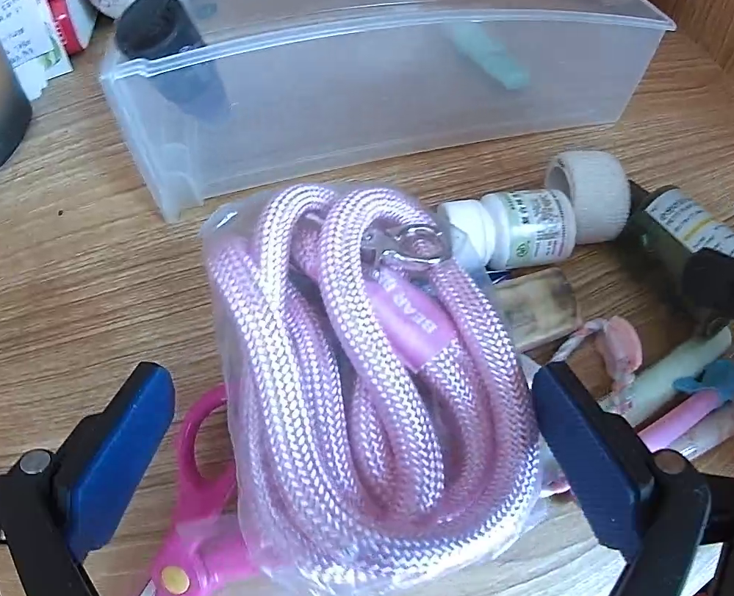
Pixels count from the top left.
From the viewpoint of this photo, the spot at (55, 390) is fourteen centimetres away.
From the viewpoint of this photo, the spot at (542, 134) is twenty-one centimetres away.
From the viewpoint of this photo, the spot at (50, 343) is fifteen centimetres away.
